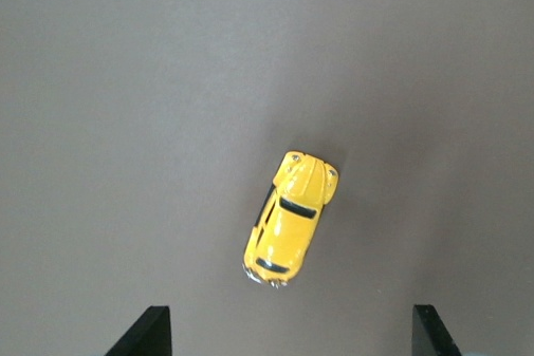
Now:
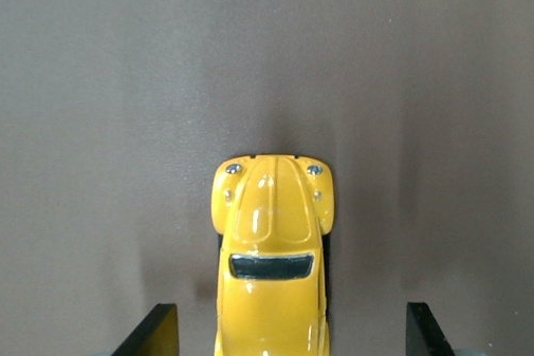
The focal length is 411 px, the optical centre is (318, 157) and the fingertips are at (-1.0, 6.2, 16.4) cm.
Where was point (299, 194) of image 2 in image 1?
[321, 181]
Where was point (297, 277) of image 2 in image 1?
[307, 217]
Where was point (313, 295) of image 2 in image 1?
[310, 228]
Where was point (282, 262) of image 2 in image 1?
[302, 209]
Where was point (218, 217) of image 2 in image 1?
[279, 177]
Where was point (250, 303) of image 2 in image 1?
[281, 220]
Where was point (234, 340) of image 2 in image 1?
[266, 234]
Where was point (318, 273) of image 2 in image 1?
[316, 219]
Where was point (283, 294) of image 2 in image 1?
[298, 222]
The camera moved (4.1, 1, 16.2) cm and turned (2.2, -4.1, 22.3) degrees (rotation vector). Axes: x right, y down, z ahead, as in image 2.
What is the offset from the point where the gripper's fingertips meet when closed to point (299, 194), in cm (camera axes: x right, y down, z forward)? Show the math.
Same point in image 1: (321, 181)
Lens distortion: small
Without the rotation = (321, 181) rotated by (-2.2, 4.1, -22.3) degrees = (362, 188)
Disparity in x = 362 − 299 = 63 px
Pixels from centre = 362 − 318 = 44 px
Depth = (focal length × move right − pixels from centre × move ahead) ÷ disparity = (411 × 4.1 − 44 × 16.2) ÷ 63 = (1685.1 − 712.8) ÷ 63 = 972.3 ÷ 63 = 15.4 cm
Right of the camera = (x − centre x) × depth ÷ focal length = (299 − 318) × 15.4 ÷ 411 = -0.7 cm
Down from the camera = (y − centre y) × depth ÷ focal length = (194 − 157) × 15.4 ÷ 411 = 1.4 cm
Offset = (right, down, depth) − fingertips = (-0.7, 1.4, 15.4) − (-1.0, 6.2, 16.4) = (0.3, -4.8, -1.0) cm
Between the fingers? no
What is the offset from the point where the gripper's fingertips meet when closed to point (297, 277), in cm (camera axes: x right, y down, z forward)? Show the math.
Same point in image 1: (307, 217)
Lens distortion: small
Without the rotation = (307, 217) rotated by (-2.2, 4.1, -22.3) degrees = (363, 227)
Disparity in x = 363 − 297 = 66 px
Pixels from centre = 363 − 318 = 45 px
Depth = (focal length × move right − pixels from centre × move ahead) ÷ disparity = (411 × 4.1 − 45 × 16.2) ÷ 66 = (1685.1 − 729) ÷ 66 = 956.1 ÷ 66 = 14.5 cm
Right of the camera = (x − centre x) × depth ÷ focal length = (297 − 318) × 14.5 ÷ 411 = -0.7 cm
Down from the camera = (y − centre y) × depth ÷ focal length = (277 − 157) × 14.5 ÷ 411 = 4.2 cm
Offset = (right, down, depth) − fingertips = (-0.7, 4.2, 14.5) − (-1.0, 6.2, 16.4) = (0.3, -2.0, -1.9) cm
Between the fingers? no
